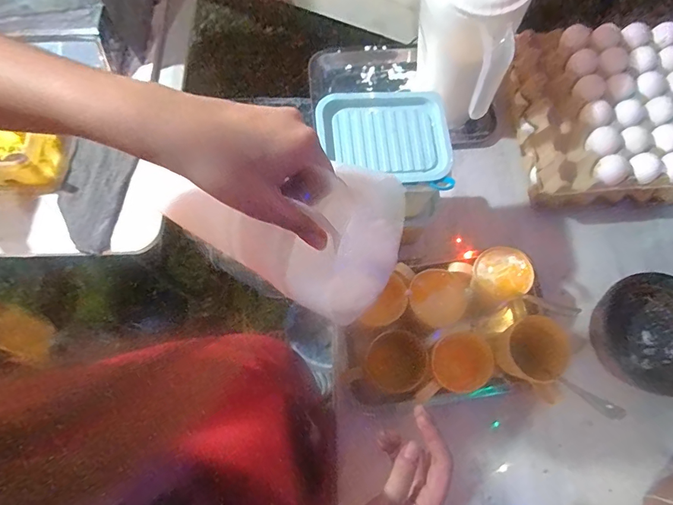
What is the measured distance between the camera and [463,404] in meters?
0.554

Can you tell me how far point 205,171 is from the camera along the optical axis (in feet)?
0.826

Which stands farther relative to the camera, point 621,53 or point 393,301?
point 621,53

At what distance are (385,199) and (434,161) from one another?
102mm

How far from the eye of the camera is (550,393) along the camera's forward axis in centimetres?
48.8

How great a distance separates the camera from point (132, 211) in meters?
0.937

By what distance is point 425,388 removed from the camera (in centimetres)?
49.7

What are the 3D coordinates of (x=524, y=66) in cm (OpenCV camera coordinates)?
(30.6, -30.0, 65.7)

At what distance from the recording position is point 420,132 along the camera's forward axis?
476 mm

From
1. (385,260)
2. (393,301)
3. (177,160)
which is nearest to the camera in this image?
(177,160)

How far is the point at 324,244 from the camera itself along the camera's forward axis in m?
0.302

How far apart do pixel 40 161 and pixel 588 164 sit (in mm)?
899

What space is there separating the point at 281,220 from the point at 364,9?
1212 mm

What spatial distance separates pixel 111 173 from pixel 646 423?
94.4 centimetres

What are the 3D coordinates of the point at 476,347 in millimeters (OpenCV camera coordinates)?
(184, 125, 519)

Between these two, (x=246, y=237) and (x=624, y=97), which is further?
(x=624, y=97)

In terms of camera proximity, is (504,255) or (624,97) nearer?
(504,255)

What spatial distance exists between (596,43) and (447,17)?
31.6 cm

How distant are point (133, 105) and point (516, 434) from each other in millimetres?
582

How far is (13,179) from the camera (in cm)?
75.6

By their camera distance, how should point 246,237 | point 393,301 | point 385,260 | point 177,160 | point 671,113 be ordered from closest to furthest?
1. point 177,160
2. point 246,237
3. point 385,260
4. point 393,301
5. point 671,113

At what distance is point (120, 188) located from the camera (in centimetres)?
75.4

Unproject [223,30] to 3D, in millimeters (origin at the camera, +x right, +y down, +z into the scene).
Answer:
(-497, -985, 1916)
